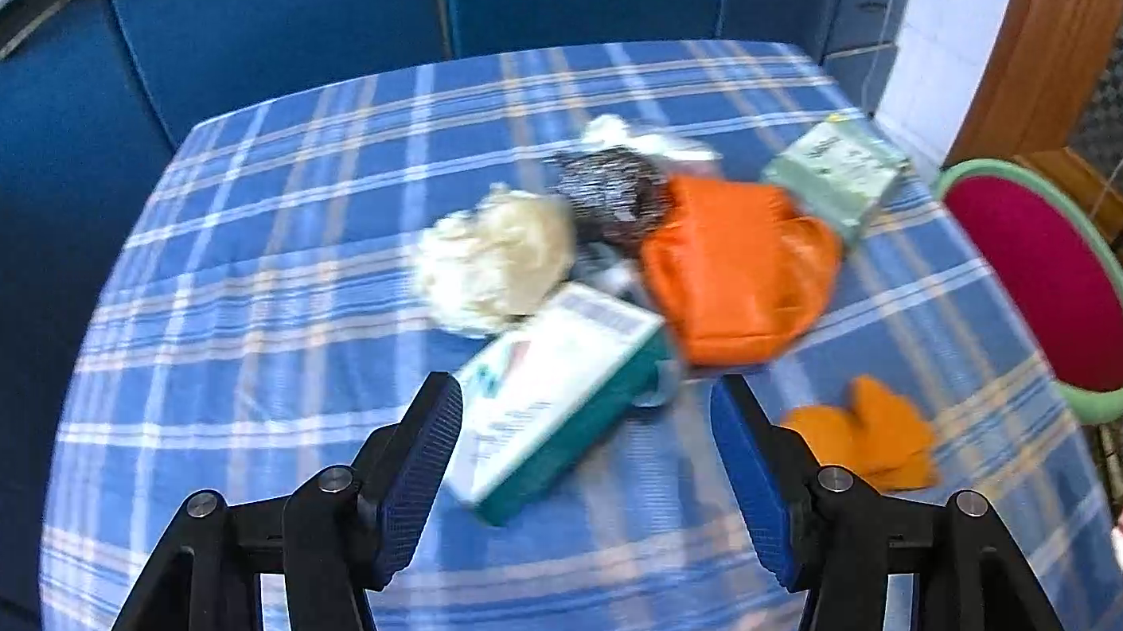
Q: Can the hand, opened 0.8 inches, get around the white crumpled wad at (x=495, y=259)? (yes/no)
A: No
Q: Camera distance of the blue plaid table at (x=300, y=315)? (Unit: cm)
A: The depth is 20.5 centimetres.
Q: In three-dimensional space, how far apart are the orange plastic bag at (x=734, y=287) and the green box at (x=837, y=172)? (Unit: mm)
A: approx 105 millimetres
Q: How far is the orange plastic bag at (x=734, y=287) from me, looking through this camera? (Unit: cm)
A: 18.0 centimetres, roughly.
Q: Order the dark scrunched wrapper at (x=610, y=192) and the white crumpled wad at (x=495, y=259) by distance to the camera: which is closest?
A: The nearer one is the white crumpled wad.
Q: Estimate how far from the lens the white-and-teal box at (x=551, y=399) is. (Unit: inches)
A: Its depth is about 5.8 inches.
